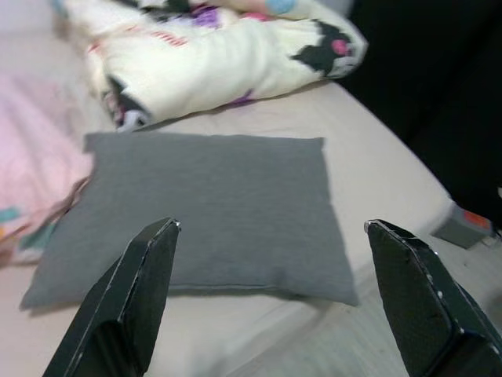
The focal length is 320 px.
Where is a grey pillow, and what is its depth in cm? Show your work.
Position in the image: (248, 196)
Endpoints: (186, 135), (188, 289)
Size in pixels = sqrt((188 - 186)**2 + (289 - 135)**2) = 154 px
True size ~ 22.5 cm
Distance from the camera = focal length * true size / size in pixels = 320 * 22.5 / 154 = 46.8 cm
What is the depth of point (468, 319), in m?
0.066
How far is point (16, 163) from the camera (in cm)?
39.1
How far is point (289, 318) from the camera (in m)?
0.462
